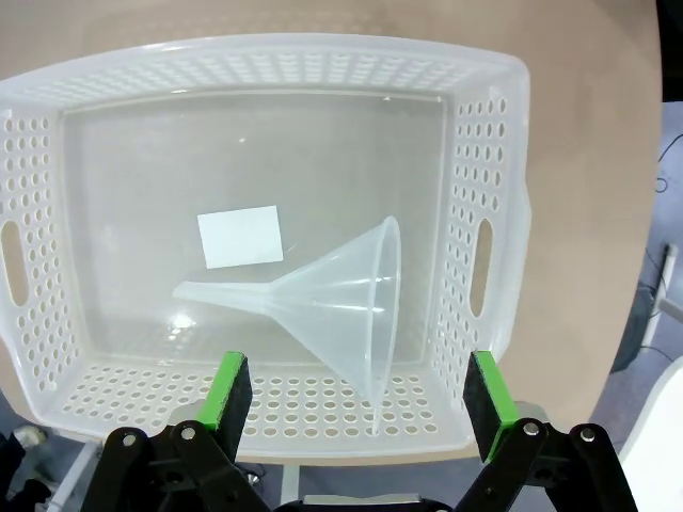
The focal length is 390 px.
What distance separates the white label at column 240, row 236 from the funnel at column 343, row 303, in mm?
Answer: 77 millimeters.
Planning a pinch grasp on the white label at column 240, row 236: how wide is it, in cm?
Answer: 3.5 centimeters.
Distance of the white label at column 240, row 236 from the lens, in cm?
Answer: 23.8 centimeters.
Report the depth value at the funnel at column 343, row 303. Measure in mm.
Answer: 240 millimeters.
